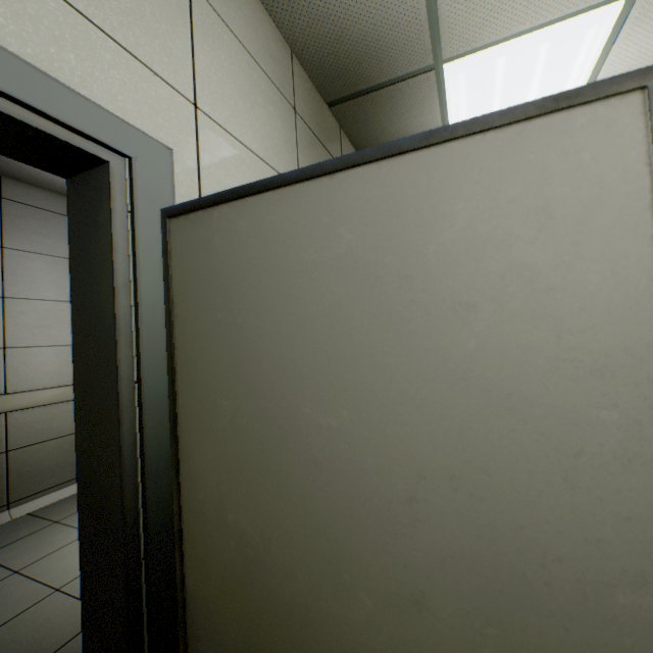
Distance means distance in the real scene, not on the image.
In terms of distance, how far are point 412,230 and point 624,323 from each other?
42cm

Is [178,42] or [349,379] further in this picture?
[178,42]

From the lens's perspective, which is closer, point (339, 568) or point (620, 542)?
point (620, 542)

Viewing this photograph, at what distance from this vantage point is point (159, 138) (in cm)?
106

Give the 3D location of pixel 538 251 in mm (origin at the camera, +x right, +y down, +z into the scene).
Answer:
(404, -143, 624)

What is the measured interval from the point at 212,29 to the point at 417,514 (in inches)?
73.1

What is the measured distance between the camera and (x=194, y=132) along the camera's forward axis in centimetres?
120

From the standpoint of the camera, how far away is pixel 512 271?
0.64m

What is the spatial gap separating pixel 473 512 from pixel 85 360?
107 cm

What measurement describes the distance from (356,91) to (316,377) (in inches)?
94.0

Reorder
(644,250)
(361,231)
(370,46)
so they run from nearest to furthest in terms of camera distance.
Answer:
(644,250)
(361,231)
(370,46)

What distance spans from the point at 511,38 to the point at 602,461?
8.34 ft

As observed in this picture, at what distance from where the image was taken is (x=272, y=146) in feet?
5.60

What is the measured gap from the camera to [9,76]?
2.27 ft

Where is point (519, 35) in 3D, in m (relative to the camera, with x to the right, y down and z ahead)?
(1.17, -1.77, 1.98)

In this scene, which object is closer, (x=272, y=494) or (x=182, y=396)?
(x=272, y=494)

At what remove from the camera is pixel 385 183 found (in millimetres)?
743

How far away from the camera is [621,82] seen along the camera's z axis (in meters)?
0.57

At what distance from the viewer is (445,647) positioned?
0.69 m

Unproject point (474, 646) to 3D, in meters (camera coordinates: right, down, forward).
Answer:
(0.30, 0.65, 0.66)

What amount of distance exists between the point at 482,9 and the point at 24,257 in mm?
4331

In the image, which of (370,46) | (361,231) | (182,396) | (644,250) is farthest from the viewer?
(370,46)

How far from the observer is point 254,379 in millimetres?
883
